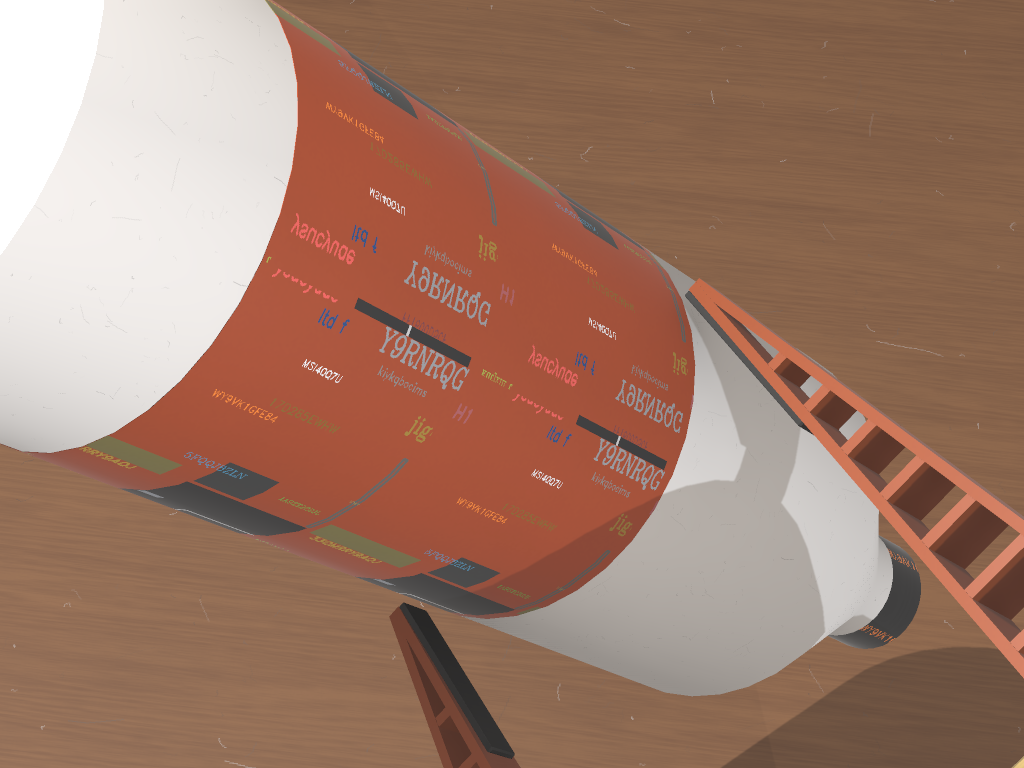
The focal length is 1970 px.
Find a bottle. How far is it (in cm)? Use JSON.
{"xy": [399, 353], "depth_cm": 32.9}
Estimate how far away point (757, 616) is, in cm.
42.7
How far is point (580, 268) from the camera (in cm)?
36.7
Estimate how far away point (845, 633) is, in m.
0.512
